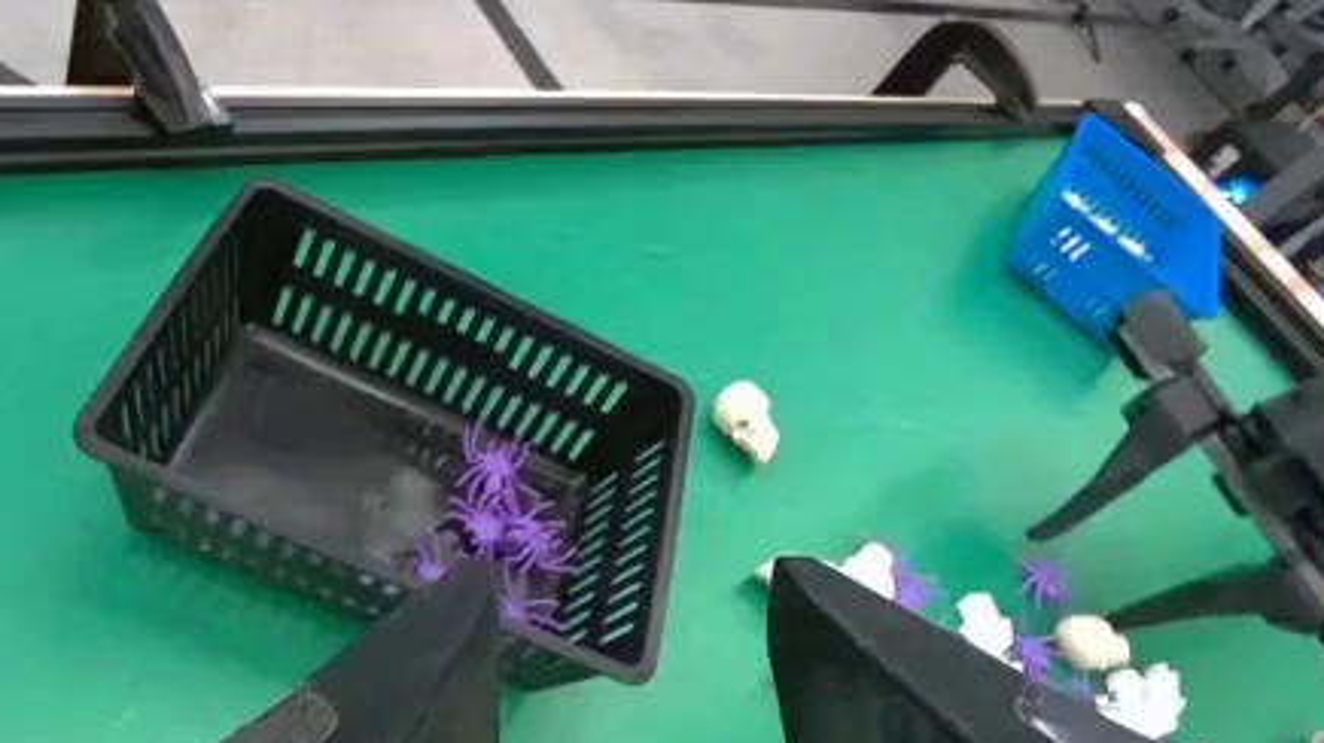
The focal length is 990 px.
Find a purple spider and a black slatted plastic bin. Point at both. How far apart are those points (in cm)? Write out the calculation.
Purple spider: at (1045, 589), depth ≈ 43.7 cm
Black slatted plastic bin: at (324, 354), depth ≈ 33.6 cm
Gap across the image ≈ 31.3 cm
Depth gap = 43.7 − 33.6 = 10.1 cm
Distance = √(gap across the image² + depth gap²) = √(31.3² + 10.1²) = 32.9 cm
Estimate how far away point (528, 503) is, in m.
0.34
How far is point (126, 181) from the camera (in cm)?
34.5
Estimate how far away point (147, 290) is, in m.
0.32
